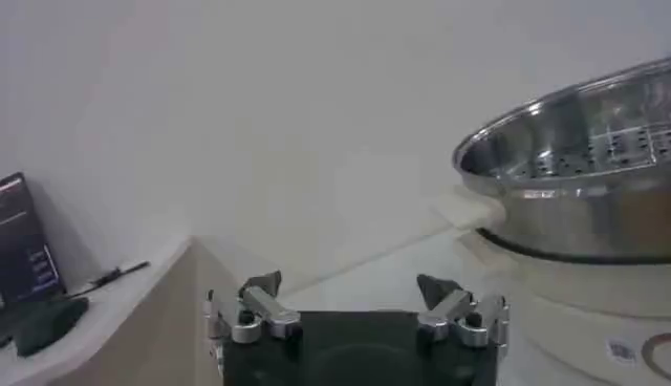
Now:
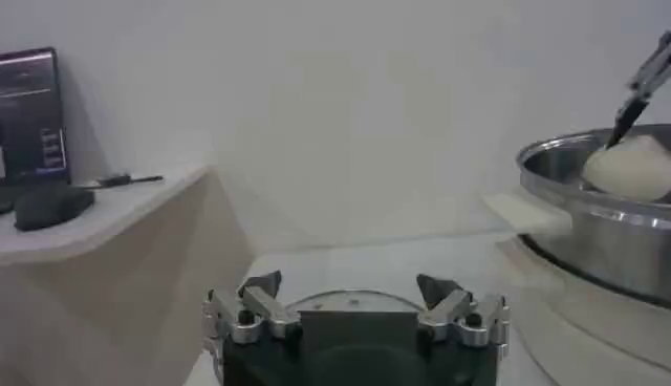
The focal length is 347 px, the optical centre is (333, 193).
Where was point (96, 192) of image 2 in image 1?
[89, 295]
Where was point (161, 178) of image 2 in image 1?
[148, 263]
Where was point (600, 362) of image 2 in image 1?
[575, 325]
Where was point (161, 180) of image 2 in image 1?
[148, 265]
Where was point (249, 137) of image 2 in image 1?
[222, 200]
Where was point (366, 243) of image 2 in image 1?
[360, 266]
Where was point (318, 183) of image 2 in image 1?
[298, 223]
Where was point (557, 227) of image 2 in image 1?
[493, 217]
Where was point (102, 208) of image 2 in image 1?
[97, 309]
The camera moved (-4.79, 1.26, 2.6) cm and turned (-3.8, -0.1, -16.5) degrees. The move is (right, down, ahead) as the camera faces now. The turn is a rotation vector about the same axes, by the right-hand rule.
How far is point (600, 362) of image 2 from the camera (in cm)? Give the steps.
In image 1: (575, 325)
Lens distortion: small
With the camera's turn undone = (575, 325) rotated by (3.8, 0.1, 16.5) degrees = (526, 361)
Parallax in x = 526 − 600 = -74 px
Pixels from centre = 526 − 333 = 193 px
Depth = (focal length × move right − pixels from centre × move ahead) / parallax = (347 × (-4.79) − 193 × 2.6) / (-74) = (-1662.13 − 501.8) / (-74) = -2163.93 / (-74) = 29.2 cm
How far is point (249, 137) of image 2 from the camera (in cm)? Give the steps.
In image 1: (222, 200)
Lens distortion: small
With the camera's turn undone = (222, 200) rotated by (3.8, 0.1, 16.5) degrees = (228, 145)
Parallax in x = 228 − 249 = -21 px
Pixels from centre = 228 − 333 = -105 px
Depth = (focal length × move right − pixels from centre × move ahead) / parallax = (347 × (-4.79) − (-105) × 2.6) / (-21) = (-1662.13 − (-273)) / (-21) = -1389.13 / (-21) = 66.1 cm
